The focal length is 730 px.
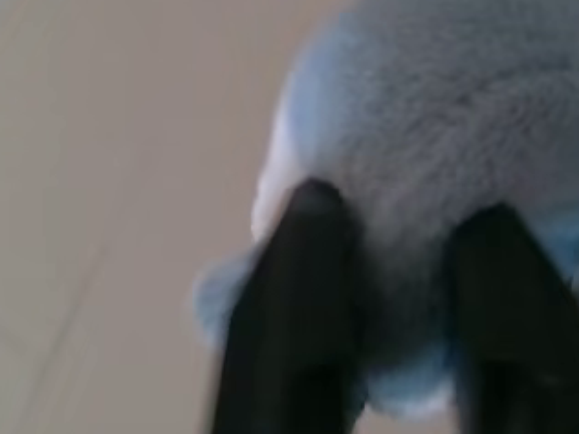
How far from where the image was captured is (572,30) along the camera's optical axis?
11.2 cm

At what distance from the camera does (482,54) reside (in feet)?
0.366

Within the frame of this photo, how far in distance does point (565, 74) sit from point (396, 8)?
0.029m

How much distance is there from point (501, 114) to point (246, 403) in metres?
0.060

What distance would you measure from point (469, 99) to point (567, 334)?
0.142 ft

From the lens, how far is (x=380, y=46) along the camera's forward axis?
114mm

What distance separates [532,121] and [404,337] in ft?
0.127

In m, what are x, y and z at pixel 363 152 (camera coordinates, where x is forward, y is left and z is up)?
(0.114, -0.012, 0.010)

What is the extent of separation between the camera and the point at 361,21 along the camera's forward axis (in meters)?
0.115

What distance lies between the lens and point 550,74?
111 mm

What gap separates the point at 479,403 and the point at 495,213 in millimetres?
36

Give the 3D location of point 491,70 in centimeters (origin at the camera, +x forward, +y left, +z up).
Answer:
(11.2, -3.2, 2.3)

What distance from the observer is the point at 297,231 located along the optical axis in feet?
0.344

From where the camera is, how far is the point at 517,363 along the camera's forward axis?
0.078 m

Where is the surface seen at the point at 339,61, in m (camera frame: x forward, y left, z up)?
(0.117, -0.008, 0.026)

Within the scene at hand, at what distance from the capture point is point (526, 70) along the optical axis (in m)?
0.111

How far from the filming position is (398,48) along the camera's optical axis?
114mm

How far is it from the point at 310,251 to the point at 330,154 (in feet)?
0.072
